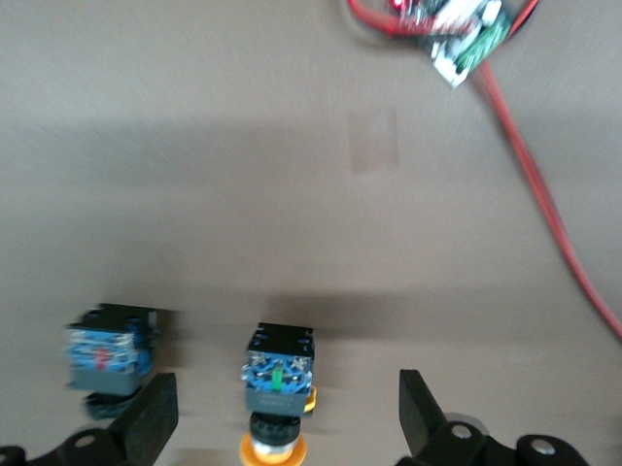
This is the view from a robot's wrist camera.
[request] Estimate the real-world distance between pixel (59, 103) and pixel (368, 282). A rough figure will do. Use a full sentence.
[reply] The distance from pixel (59, 103) to pixel (368, 282) is 18 centimetres.
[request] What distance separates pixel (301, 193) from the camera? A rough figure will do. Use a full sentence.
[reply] Pixel (301, 193) lies at roughly 19 centimetres from the camera.
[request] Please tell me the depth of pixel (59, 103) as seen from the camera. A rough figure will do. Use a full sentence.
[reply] Pixel (59, 103) has a depth from the camera of 19 centimetres.
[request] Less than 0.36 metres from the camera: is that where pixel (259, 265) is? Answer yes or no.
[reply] yes
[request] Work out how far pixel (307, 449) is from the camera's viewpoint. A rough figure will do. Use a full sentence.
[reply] In this image, the depth of pixel (307, 449) is roughly 25 centimetres.
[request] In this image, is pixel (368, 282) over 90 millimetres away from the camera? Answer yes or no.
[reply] yes
